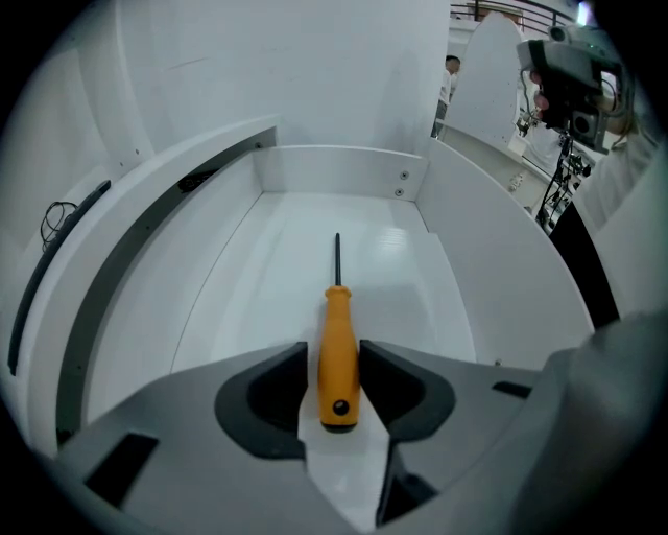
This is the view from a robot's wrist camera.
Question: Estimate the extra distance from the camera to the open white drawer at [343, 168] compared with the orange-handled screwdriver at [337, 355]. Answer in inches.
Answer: 5.7 inches

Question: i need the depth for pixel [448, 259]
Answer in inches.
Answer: 7.1 inches

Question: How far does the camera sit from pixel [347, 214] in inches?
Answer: 9.1 inches

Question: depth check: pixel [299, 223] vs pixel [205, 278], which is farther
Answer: Pixel [299, 223]

